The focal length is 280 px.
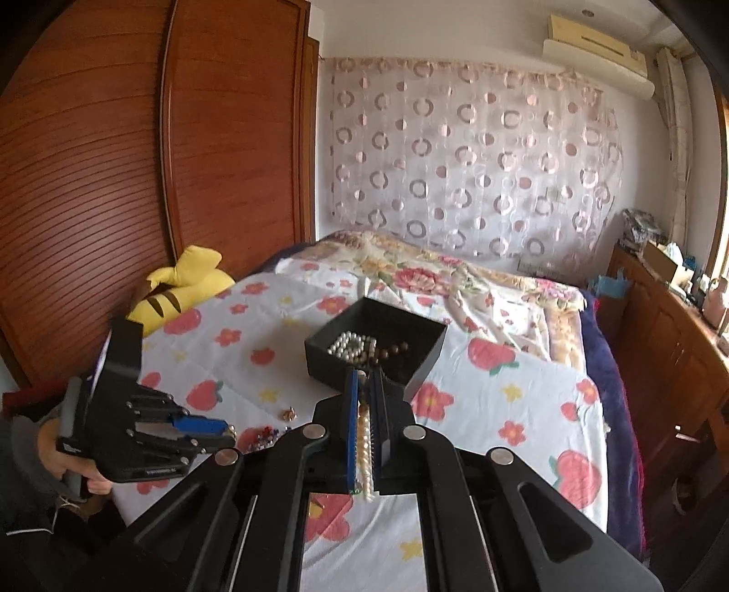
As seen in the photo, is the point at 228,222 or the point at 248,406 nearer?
the point at 248,406

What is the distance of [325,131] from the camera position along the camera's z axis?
1986mm

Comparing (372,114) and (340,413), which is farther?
(372,114)

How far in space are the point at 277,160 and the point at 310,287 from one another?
0.906 metres

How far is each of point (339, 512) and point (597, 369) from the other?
966mm

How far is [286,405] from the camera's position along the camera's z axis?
299 mm

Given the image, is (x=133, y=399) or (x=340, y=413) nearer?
(x=340, y=413)

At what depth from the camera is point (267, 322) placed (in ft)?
1.419

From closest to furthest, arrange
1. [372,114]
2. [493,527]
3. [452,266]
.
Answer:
1. [493,527]
2. [452,266]
3. [372,114]

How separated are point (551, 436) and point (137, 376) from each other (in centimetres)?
40.3

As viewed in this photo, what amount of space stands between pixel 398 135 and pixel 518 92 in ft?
3.191

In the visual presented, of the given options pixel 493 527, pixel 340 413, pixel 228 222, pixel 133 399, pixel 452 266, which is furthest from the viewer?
pixel 452 266

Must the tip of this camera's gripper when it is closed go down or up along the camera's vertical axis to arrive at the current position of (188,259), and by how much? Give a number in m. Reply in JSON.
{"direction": "up", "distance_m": 0.166}

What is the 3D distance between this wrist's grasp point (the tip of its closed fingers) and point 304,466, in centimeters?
6.5

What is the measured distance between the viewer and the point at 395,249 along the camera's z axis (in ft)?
4.630

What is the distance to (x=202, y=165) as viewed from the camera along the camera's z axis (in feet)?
2.541

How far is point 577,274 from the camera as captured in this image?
1637 mm

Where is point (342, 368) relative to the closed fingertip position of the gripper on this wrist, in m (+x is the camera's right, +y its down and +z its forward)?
(-0.023, 0.028, 0.162)

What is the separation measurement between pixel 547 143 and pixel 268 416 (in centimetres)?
211.6

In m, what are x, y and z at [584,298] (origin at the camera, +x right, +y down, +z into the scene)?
(1.056, -0.044, 1.034)

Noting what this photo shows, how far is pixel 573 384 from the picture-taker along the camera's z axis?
319 millimetres

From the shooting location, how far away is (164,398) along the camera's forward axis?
0.740 ft

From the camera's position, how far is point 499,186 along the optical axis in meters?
1.676

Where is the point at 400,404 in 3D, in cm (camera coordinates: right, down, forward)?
(1.3, 3.4, 9.3)

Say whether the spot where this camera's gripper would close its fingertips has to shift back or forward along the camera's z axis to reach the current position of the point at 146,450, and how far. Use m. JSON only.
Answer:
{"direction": "forward", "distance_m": 0.025}

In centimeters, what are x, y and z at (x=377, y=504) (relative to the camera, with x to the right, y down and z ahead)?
(1.2, 17.5, 20.4)

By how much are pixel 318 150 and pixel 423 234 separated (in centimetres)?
113.6
